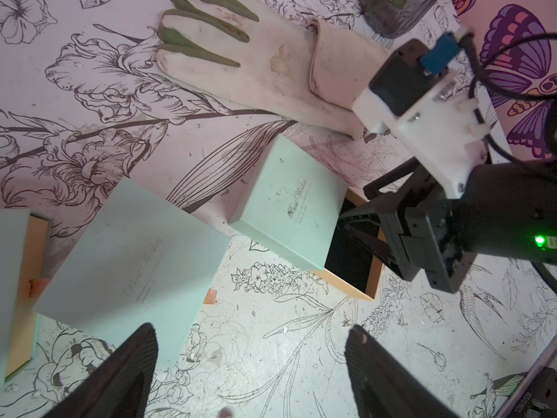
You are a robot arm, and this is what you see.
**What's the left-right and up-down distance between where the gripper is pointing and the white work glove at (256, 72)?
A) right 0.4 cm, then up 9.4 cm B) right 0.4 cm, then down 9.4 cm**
A

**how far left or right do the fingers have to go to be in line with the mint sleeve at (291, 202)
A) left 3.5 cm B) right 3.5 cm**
B

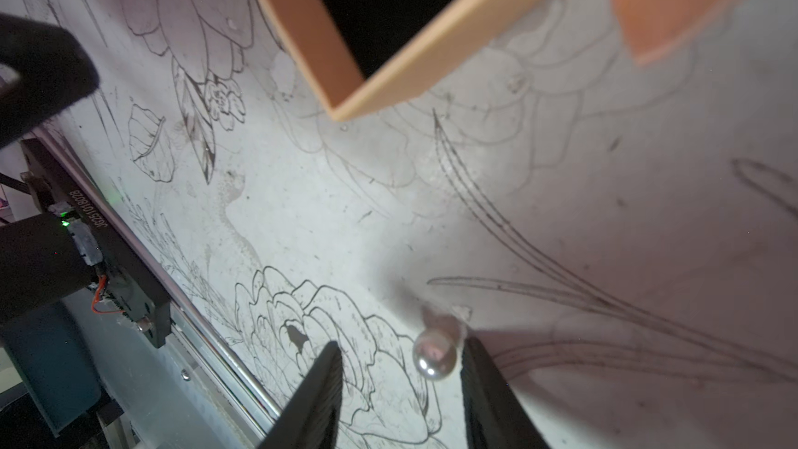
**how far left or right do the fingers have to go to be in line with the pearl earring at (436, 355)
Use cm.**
Right 1.0 cm

